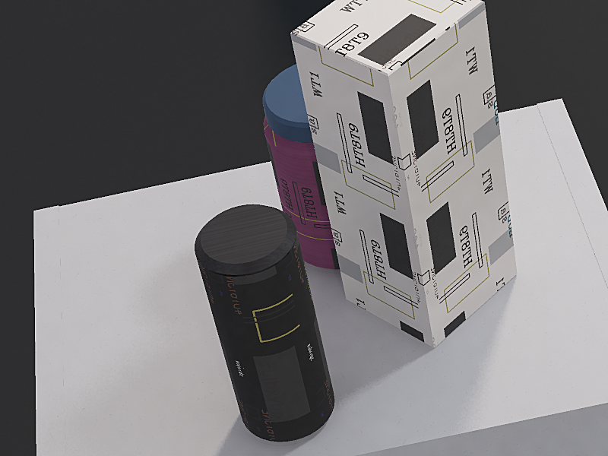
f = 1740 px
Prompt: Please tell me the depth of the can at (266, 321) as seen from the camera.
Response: 89.1 centimeters

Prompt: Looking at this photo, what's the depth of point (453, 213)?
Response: 95.1 centimeters

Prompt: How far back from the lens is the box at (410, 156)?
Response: 90.2 centimeters

